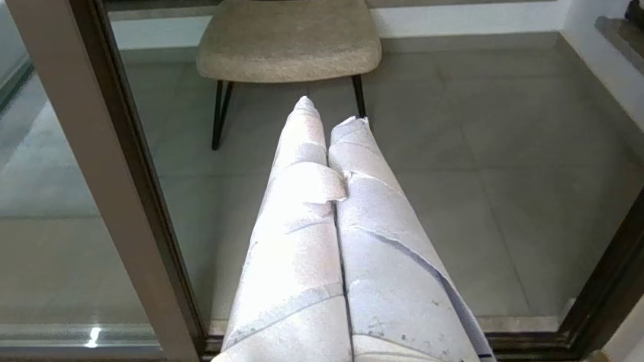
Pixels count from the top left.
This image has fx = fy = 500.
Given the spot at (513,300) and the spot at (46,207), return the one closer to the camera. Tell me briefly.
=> The spot at (46,207), by the look of it.
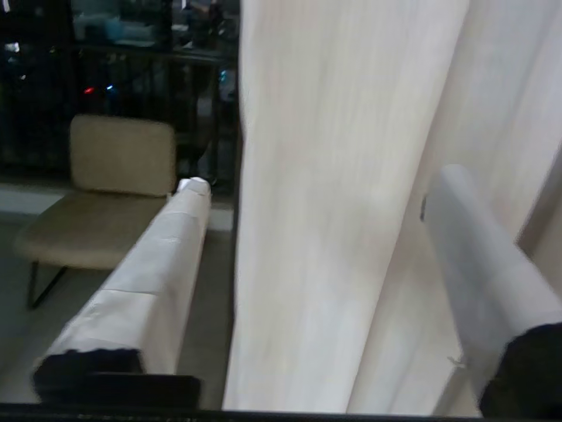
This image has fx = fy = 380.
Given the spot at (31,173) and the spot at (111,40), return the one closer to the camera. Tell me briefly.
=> The spot at (111,40), by the look of it.
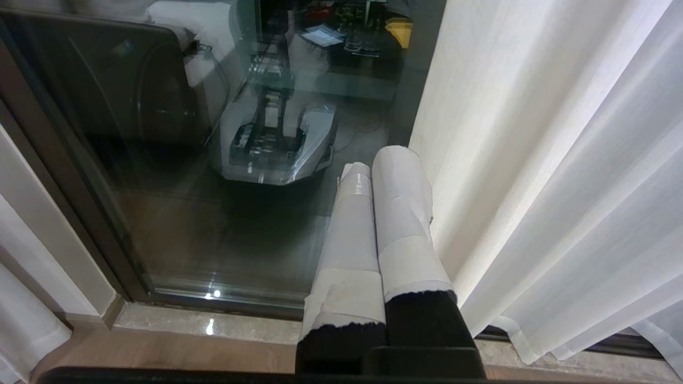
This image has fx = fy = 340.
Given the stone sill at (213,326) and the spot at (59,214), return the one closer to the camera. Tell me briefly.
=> The spot at (59,214), by the look of it.
